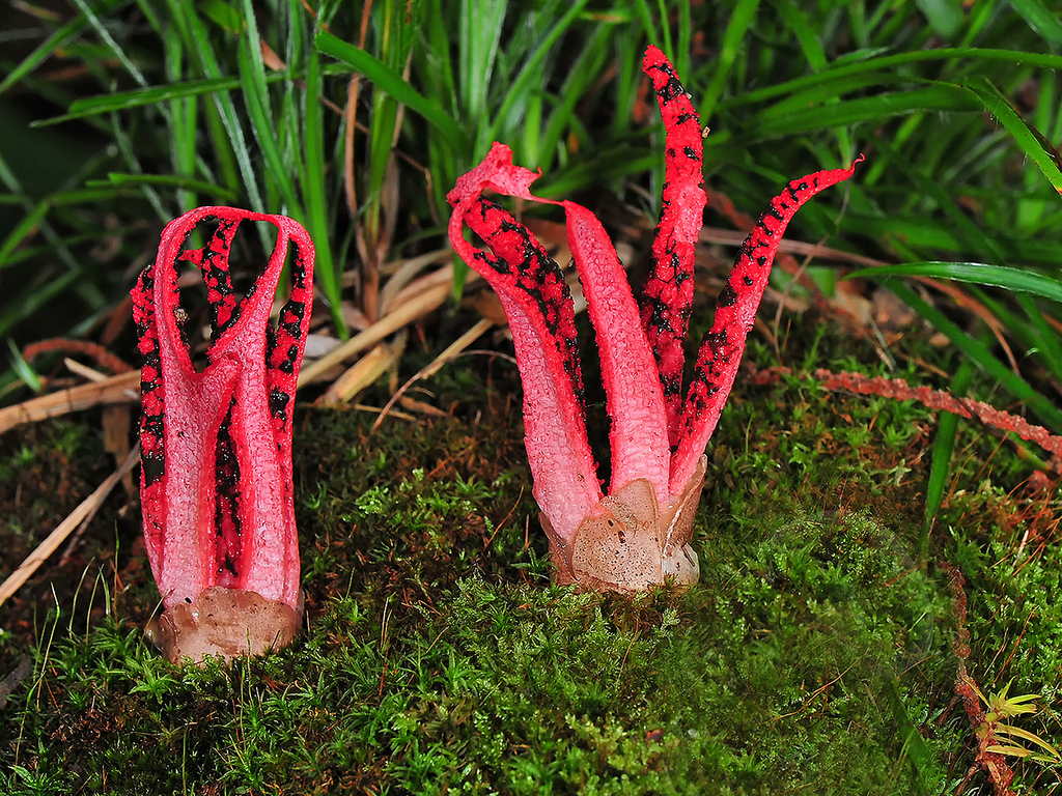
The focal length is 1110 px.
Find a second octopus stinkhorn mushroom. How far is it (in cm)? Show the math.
Position in the image: (625, 347)
Opposite edges: (617, 589), (651, 46)
Size in the image = √((651 - 617)² + (589 - 46)²) = 544 px
True size ≈ 10.0 cm
Depth = focal length · true size / size in the image = 1110 · 10.0 / 544 = 20.4 cm
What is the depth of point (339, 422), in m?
0.256
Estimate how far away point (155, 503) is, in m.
0.210
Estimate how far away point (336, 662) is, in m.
0.204
